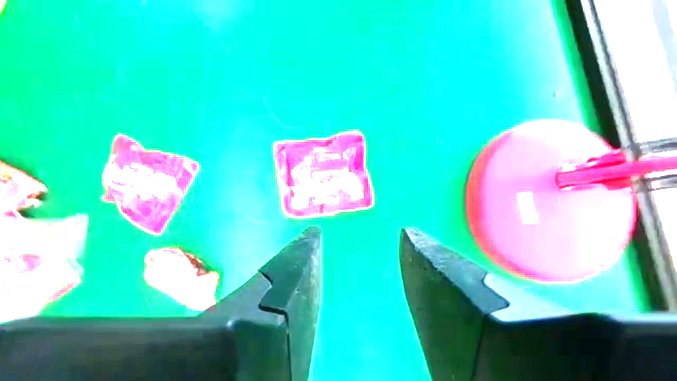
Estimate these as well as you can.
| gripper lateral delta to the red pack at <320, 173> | left 1.0 inches |
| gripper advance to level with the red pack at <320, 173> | 7.9 inches |
